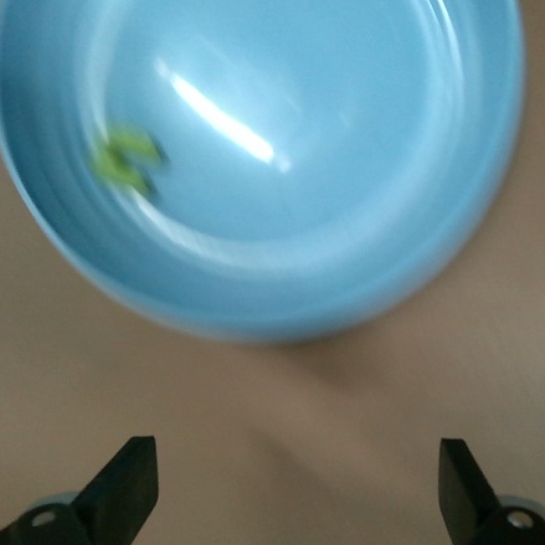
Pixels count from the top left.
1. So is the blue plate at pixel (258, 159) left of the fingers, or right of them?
left
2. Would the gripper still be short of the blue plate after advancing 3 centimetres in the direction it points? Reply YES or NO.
YES
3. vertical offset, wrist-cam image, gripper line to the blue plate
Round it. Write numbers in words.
up eleven centimetres
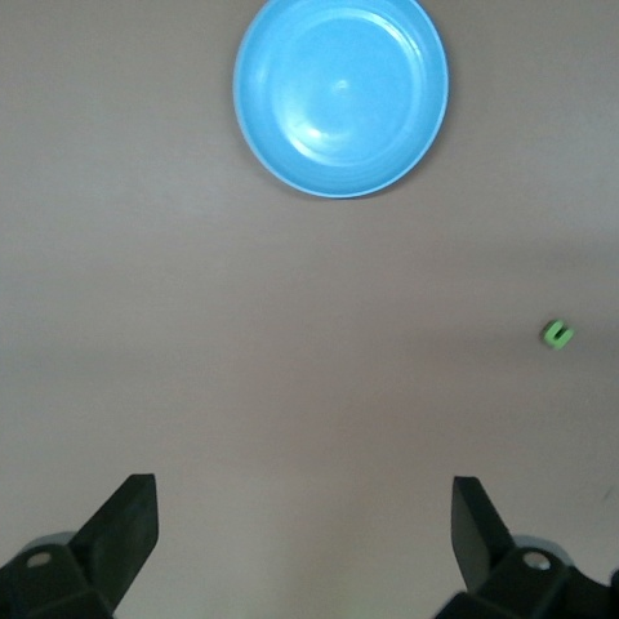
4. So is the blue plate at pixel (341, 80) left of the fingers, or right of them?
right
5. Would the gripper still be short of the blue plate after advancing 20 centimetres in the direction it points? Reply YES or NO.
YES
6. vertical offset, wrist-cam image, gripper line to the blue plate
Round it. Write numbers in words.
up twenty-six centimetres
